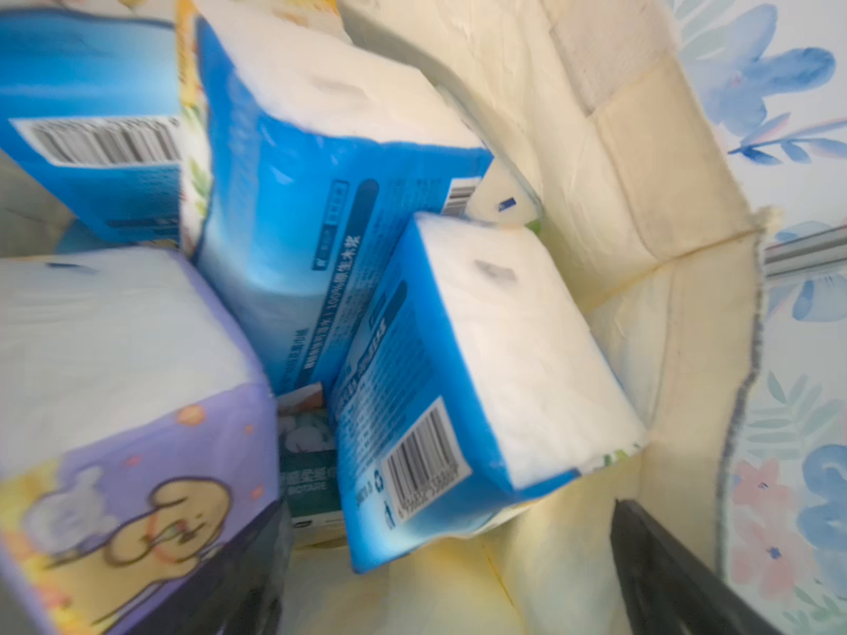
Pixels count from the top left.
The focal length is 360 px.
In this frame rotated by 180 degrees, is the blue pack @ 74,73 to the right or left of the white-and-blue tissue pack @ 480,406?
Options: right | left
right
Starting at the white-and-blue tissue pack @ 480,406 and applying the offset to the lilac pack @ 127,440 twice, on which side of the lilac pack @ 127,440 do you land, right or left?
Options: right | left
left
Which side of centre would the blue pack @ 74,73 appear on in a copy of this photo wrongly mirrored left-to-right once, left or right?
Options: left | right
right
